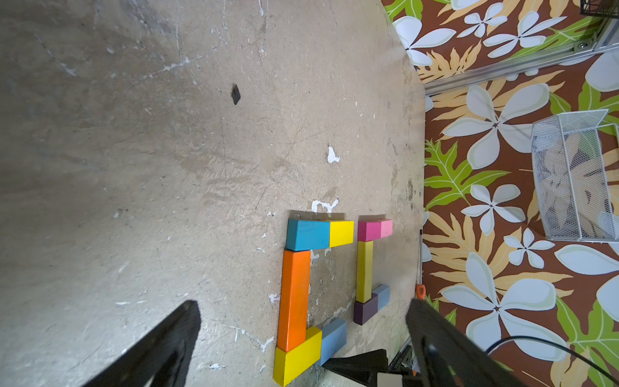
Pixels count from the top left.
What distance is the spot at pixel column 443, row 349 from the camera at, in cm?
7.5 centimeters
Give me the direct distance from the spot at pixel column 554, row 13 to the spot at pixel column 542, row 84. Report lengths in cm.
18.9 centimeters
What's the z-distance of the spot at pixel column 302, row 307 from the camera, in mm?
228 millimeters
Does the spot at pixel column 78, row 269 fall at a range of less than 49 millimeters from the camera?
no
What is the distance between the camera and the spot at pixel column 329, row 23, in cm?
29.2 centimeters
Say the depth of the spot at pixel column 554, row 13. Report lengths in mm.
487 millimeters
